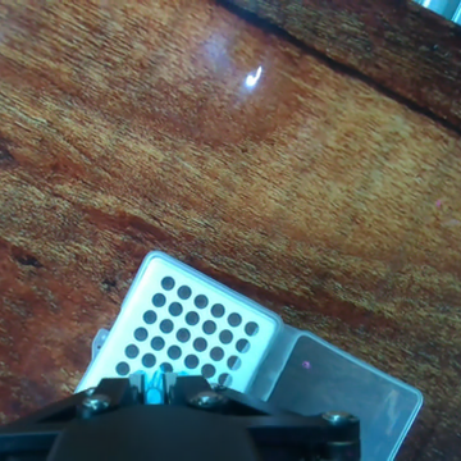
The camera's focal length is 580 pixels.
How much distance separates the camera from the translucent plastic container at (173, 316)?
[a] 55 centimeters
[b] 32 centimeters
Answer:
[b]
